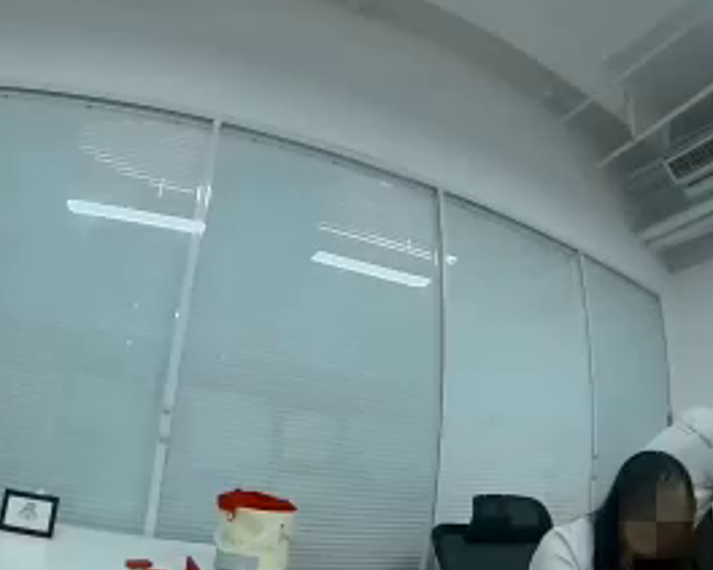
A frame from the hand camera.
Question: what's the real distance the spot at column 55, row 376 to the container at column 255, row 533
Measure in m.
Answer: Around 0.777 m.

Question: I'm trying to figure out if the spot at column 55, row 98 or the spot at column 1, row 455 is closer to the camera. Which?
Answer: Should be the spot at column 1, row 455.

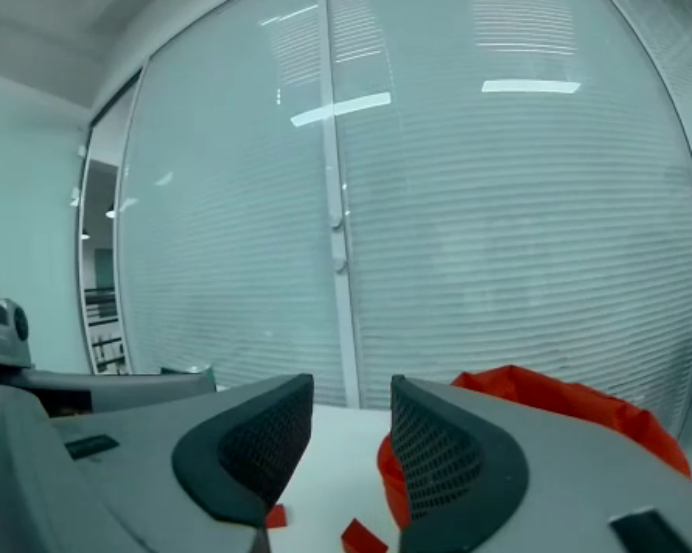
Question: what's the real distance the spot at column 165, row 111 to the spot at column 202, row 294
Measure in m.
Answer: Around 0.771 m.

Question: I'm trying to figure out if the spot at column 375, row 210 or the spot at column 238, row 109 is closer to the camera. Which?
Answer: Should be the spot at column 375, row 210.

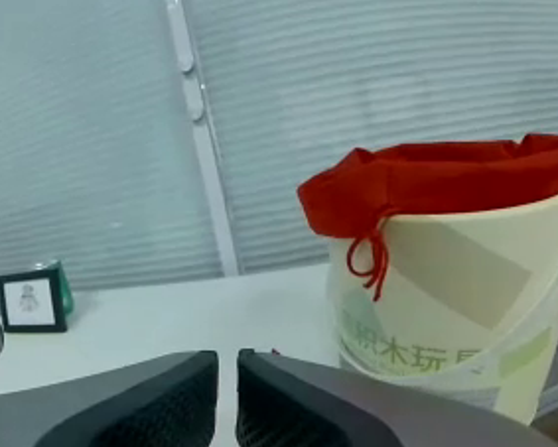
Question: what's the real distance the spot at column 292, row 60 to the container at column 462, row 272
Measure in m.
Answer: Around 0.485 m.

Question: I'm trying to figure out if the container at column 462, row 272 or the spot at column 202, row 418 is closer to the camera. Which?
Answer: Should be the spot at column 202, row 418.

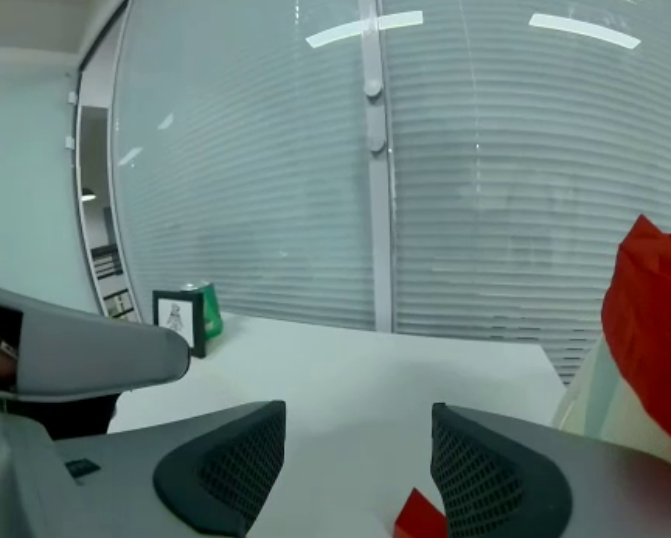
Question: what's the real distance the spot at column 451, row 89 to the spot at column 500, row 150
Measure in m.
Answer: Around 0.123 m.

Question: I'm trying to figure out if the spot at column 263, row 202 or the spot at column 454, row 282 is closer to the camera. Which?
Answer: Should be the spot at column 454, row 282.

